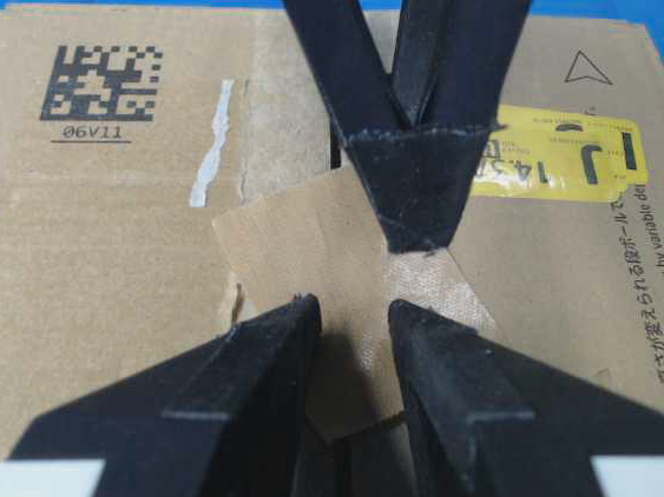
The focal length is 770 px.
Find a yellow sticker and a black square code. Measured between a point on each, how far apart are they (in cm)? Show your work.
Yellow sticker: at (557, 160), depth ≈ 20.6 cm
Black square code: at (99, 83), depth ≈ 21.1 cm
Difference across the image ≈ 12.7 cm
Depth difference = 21.1 - 20.6 = 0.5 cm
Total distance = √(difference across the image² + depth difference²) = √(12.7² + 0.5²) = 12.7 cm
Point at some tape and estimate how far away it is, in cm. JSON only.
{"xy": [293, 243], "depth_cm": 18.4}
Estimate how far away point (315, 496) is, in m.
0.158
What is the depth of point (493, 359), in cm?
10.8
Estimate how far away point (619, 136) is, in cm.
21.4
